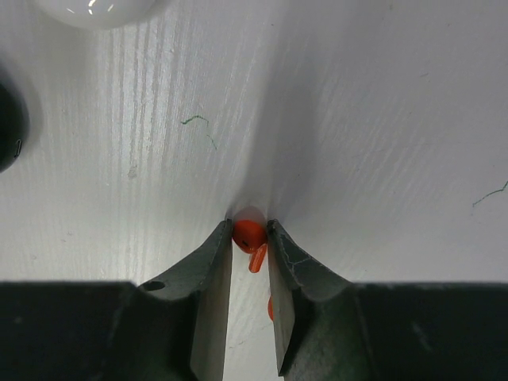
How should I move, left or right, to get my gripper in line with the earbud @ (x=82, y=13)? Left
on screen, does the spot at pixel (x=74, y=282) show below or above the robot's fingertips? Below
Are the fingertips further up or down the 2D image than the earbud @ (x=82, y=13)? Down
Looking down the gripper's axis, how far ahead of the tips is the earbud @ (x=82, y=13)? 0.026 m
